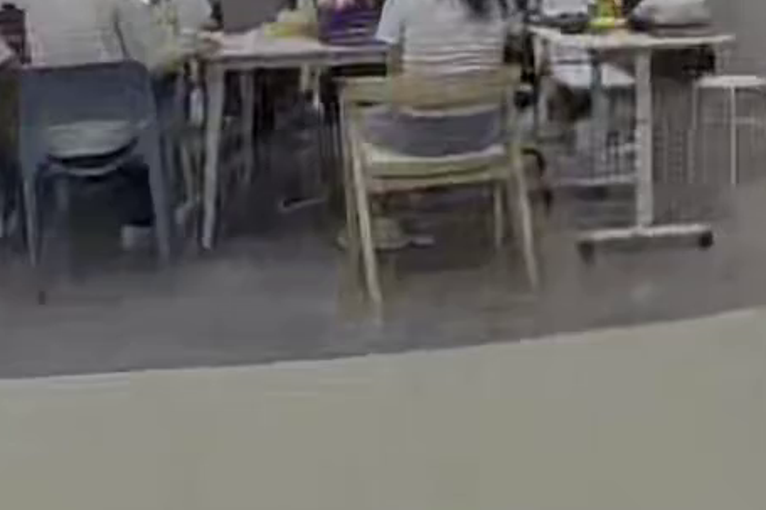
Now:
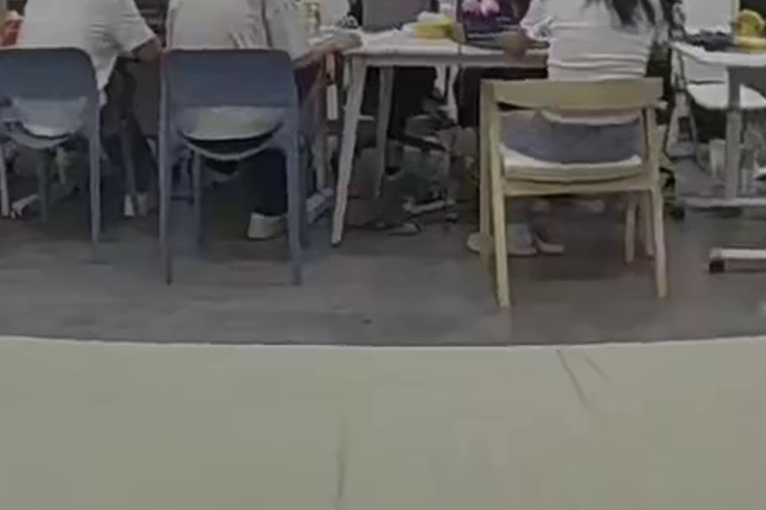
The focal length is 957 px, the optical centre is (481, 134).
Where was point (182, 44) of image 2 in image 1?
[40, 61]
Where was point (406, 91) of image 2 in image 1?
[270, 91]
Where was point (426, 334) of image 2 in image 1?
[298, 338]
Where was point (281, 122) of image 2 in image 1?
[142, 133]
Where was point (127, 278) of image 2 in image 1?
[0, 302]
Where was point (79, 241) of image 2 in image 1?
out of view
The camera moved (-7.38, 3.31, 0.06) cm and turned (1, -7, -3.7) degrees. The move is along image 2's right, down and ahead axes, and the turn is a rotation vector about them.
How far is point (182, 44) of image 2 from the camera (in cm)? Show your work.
In image 1: (40, 61)
Lens distortion: too large to triangulate
Depth ≈ 313.2 cm
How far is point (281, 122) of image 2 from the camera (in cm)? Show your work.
In image 1: (142, 133)
Lens distortion: too large to triangulate
Depth ≈ 313.9 cm
